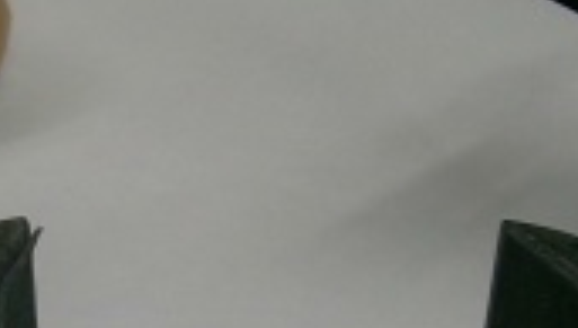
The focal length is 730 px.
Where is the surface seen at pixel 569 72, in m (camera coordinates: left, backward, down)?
(-0.168, -0.477, -0.054)

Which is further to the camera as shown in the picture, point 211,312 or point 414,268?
point 414,268

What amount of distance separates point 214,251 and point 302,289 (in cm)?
3.2

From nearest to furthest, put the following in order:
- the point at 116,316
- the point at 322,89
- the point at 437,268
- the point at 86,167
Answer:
the point at 116,316, the point at 86,167, the point at 437,268, the point at 322,89

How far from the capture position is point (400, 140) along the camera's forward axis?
35.1 cm

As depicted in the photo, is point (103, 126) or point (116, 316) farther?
point (103, 126)

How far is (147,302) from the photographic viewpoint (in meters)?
0.22

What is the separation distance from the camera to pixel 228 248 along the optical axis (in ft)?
0.82

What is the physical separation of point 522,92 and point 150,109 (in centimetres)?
22.7

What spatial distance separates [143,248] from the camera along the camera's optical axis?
0.24 meters

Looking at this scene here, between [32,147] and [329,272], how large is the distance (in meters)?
0.12

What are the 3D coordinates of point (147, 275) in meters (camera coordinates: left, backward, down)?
(0.045, -0.227, 0.035)

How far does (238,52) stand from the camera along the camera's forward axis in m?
0.37

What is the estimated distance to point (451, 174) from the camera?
1.115ft

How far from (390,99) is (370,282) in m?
0.14

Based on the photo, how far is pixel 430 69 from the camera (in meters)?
0.42

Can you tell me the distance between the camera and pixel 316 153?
0.32 m

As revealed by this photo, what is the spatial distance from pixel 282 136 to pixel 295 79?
5.4 cm

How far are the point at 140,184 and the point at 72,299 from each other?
0.208 ft

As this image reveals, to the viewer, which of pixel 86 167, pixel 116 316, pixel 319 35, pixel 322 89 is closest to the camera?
pixel 116 316

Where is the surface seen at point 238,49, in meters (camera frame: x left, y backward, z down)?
(0.027, -0.373, -0.057)

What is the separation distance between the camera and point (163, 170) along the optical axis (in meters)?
0.28

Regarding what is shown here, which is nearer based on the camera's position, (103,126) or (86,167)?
(86,167)
